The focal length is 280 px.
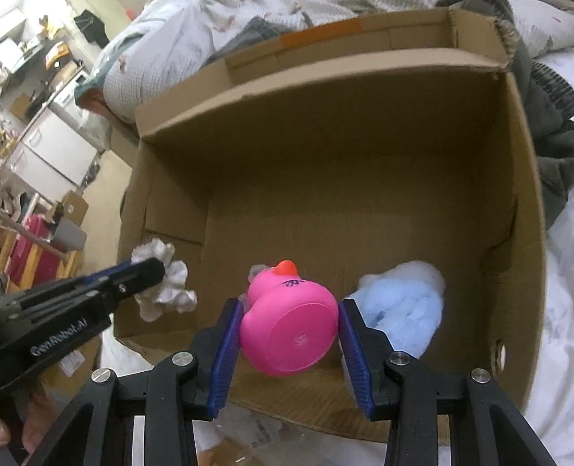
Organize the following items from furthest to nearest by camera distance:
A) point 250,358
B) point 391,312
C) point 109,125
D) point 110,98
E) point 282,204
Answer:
1. point 109,125
2. point 110,98
3. point 282,204
4. point 391,312
5. point 250,358

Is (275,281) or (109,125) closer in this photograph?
(275,281)

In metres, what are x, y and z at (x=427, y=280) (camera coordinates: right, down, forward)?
(0.089, 0.030, 0.157)

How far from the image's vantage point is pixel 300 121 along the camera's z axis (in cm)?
18.4

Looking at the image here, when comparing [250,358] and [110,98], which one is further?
[110,98]

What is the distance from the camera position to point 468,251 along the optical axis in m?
0.174

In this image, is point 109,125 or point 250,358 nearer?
point 250,358

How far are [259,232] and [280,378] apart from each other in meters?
0.138

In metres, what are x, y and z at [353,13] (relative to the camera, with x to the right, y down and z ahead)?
(0.101, -0.344, 0.324)

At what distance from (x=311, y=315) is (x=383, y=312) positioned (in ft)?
0.216

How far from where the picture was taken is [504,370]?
101mm

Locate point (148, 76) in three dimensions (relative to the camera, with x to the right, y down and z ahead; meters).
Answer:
(-0.249, -0.280, 0.393)

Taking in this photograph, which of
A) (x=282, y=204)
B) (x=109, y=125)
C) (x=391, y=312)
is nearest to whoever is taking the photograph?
(x=391, y=312)

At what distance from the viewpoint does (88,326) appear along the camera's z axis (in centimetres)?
9.5

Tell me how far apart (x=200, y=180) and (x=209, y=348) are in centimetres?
23.7

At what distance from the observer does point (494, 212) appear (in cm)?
15.0

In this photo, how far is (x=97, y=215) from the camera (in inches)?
64.59

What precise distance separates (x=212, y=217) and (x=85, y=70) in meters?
3.243

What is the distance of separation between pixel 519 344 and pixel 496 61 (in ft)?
0.495

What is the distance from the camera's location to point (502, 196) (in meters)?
0.132

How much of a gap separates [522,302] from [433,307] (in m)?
0.053

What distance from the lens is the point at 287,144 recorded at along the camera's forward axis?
223 mm

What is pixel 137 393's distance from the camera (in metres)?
0.063
